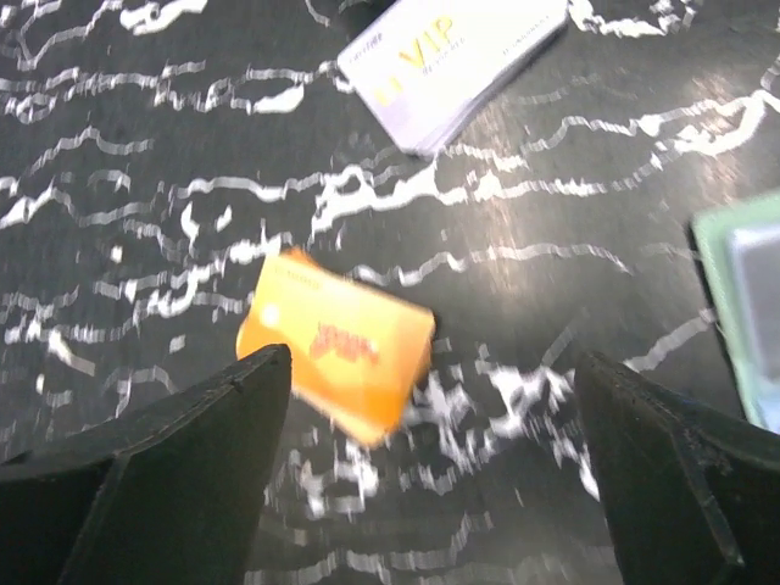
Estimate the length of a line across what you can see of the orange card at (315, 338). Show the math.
True size ≈ 8.5 cm
Endpoints: (252, 309), (413, 384)
Apparent size = √((413 - 252)² + (384 - 309)²) = 178 px
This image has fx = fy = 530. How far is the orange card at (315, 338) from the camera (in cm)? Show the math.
Distance from the camera = focal length · true size / apparent size = 530 · 8.5 / 178 = 25.3 cm
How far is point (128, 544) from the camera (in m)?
0.072
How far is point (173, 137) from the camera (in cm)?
26.7
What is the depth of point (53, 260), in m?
0.288
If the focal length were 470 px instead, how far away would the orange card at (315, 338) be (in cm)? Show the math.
Distance from the camera = focal length · true size / apparent size = 470 · 8.5 / 178 = 22.4 cm
